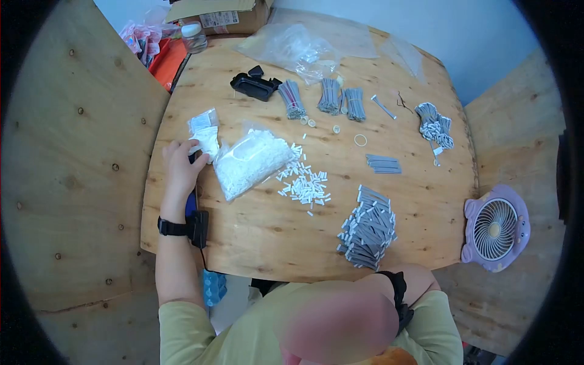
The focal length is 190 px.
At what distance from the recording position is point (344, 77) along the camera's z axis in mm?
466

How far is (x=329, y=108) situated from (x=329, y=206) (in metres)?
0.221

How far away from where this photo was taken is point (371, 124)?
1.412 feet

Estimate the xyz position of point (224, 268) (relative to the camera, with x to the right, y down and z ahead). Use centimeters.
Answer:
(-13.0, 19.6, 35.2)

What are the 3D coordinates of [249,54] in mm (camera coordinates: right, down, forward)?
(-104, -355, 447)

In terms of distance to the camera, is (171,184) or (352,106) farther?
(352,106)

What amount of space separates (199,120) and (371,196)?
0.436 metres

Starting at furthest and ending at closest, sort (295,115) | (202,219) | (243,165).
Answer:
(295,115), (243,165), (202,219)

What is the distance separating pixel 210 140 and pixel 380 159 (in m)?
0.392

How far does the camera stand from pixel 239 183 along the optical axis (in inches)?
13.92

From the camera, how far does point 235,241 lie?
36.5 cm

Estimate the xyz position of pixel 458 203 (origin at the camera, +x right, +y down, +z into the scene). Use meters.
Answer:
(0.570, 0.086, 0.409)

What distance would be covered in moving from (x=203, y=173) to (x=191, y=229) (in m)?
0.136

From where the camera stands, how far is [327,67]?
17.50 inches

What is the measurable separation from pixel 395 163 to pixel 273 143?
302 millimetres

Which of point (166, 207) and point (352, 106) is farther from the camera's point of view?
point (352, 106)

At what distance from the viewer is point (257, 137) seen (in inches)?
14.72

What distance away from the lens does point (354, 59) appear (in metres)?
0.487

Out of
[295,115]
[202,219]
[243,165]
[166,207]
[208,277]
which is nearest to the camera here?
[166,207]

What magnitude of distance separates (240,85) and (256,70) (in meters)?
0.060

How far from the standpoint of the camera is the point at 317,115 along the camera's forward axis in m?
0.431

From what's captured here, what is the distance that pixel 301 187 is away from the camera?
1.272ft
